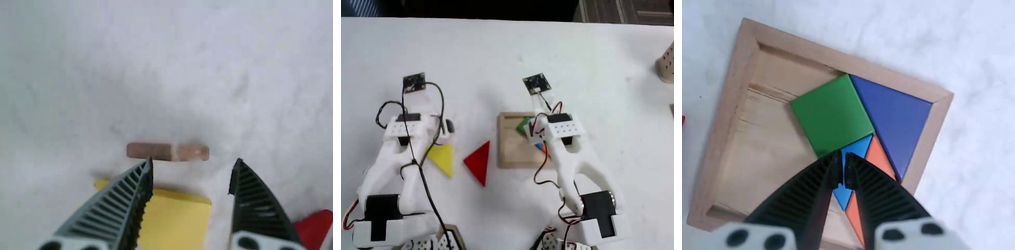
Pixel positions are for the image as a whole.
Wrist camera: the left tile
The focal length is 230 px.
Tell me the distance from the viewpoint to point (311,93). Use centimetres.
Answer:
13.4 centimetres.
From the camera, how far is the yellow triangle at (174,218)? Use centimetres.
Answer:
I'd say 13.3 centimetres.
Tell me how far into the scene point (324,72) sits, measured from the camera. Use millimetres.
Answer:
133 millimetres, roughly.
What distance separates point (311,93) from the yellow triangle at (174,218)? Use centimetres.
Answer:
About 10.5 centimetres, straight-line.
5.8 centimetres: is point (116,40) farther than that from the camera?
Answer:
yes
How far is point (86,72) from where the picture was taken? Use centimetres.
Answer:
I'd estimate 12.7 centimetres.
